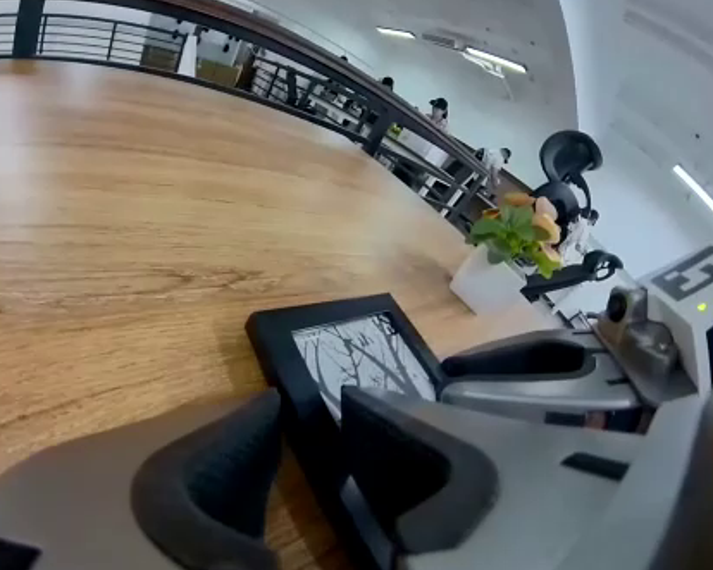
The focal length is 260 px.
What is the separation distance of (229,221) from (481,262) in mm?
255

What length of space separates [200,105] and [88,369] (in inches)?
18.97

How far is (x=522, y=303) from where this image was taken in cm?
49.4

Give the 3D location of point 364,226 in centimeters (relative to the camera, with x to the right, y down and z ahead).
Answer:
(1.0, -7.0, 30.7)

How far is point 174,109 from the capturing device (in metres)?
0.276

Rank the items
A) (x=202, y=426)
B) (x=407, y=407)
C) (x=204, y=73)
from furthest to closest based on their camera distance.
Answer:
(x=204, y=73) > (x=407, y=407) > (x=202, y=426)

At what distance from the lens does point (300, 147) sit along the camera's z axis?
0.430 metres

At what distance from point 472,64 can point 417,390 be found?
244.94 inches

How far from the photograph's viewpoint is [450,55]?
13.465 feet

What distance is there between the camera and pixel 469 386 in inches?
5.49

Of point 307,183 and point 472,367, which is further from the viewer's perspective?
point 307,183

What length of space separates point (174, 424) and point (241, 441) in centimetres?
2.1

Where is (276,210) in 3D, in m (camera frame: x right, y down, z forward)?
(-0.072, -0.068, 0.222)

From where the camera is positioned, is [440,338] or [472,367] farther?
[440,338]

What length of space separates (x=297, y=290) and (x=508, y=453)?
0.141 m

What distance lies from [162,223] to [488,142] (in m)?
5.674

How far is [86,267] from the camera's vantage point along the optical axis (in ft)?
0.284

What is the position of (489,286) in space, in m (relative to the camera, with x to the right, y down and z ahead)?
(0.150, 0.003, 0.285)

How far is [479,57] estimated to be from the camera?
11.986ft

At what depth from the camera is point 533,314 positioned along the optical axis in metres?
0.489

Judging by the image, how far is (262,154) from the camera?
31.1 cm

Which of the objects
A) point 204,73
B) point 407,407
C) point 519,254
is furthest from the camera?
point 204,73

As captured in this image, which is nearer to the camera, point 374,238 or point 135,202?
point 135,202
